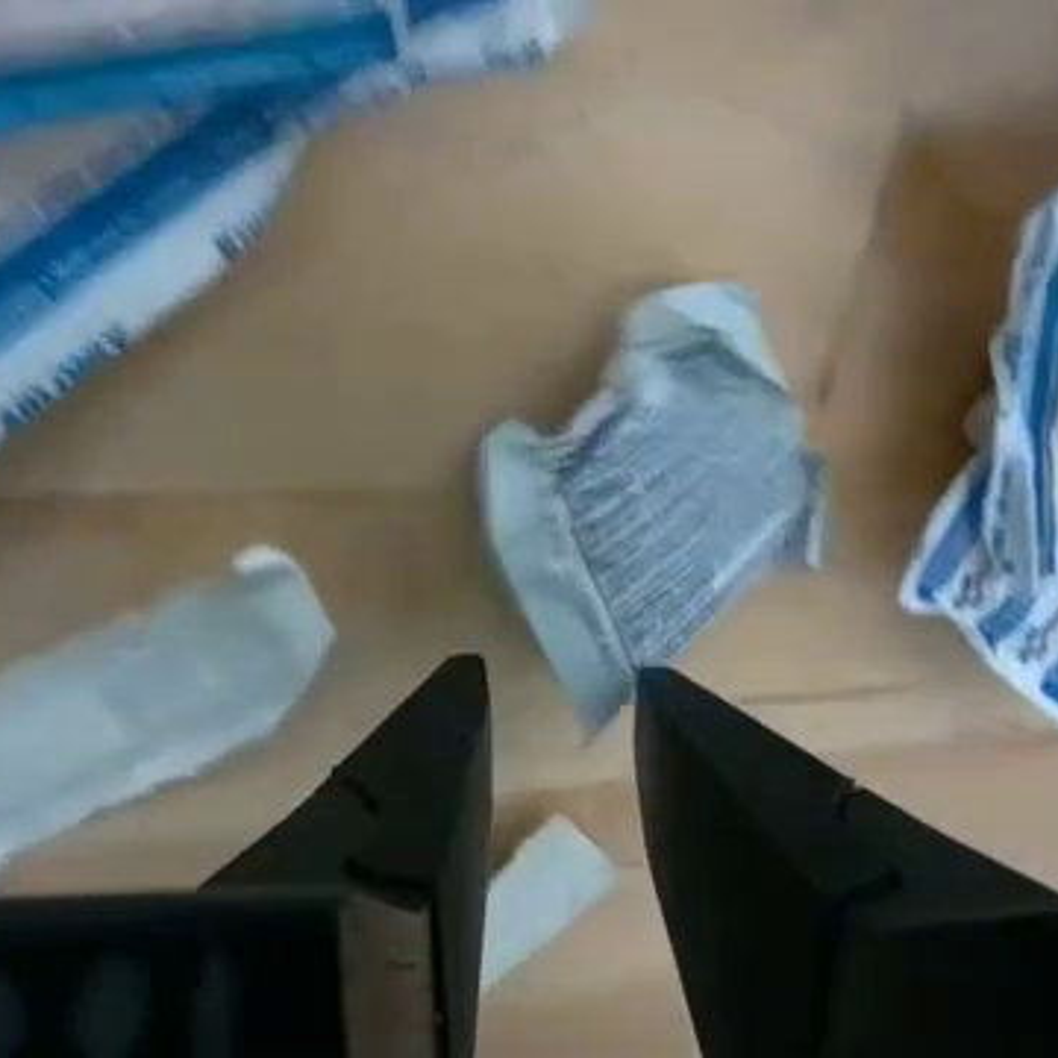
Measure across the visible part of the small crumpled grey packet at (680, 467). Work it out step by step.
True size ≈ 4.0 cm
Endpoints: (512, 598), (787, 385)
Size in the image = √((787 - 512)² + (598 - 385)²) = 348 px
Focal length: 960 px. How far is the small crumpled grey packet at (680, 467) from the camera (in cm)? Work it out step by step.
Depth = focal length × true size / size in the image = 960 × 4.0 / 348 = 11.0 cm
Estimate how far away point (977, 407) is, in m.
0.12
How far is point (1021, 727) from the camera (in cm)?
16.0
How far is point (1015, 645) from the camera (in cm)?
13.5
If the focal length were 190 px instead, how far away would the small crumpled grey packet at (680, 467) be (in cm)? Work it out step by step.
Depth = focal length × true size / size in the image = 190 × 4.0 / 348 = 2.2 cm
